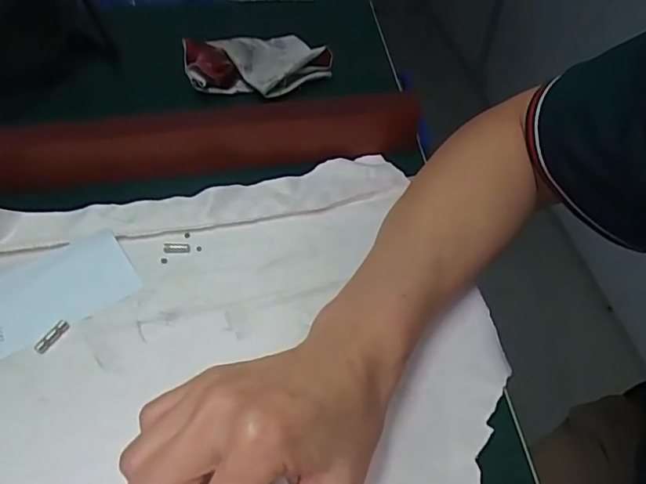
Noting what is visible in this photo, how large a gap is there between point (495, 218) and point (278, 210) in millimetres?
141

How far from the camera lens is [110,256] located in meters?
0.32

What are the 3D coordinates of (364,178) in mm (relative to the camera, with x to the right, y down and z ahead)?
(30, -46, 372)

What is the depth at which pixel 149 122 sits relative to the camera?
35.4 centimetres

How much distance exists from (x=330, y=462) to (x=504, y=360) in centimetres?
12.3

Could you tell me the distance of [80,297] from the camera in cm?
29.7

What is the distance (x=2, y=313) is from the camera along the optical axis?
28.9 centimetres

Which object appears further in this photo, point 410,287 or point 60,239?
point 60,239

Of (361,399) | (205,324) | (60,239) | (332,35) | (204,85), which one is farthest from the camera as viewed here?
(332,35)

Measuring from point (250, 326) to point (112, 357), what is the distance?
0.07 meters

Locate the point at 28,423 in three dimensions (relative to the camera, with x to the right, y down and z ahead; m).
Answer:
(-0.144, 0.088, 0.250)

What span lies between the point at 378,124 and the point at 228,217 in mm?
129

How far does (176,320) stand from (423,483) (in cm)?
15.5

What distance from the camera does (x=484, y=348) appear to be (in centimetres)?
27.7

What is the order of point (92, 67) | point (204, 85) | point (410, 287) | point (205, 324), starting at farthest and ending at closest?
point (92, 67) → point (204, 85) → point (205, 324) → point (410, 287)

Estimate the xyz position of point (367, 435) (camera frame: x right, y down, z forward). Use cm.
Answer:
(1.8, 7.9, 20.9)

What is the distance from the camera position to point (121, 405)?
25.7 cm

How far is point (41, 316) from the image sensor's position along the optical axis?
11.34 inches

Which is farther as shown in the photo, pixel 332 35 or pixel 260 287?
pixel 332 35

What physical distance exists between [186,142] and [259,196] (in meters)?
0.07

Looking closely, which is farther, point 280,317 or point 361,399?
point 280,317

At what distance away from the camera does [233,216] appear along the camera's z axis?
0.34 m

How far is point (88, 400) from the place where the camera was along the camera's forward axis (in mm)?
258
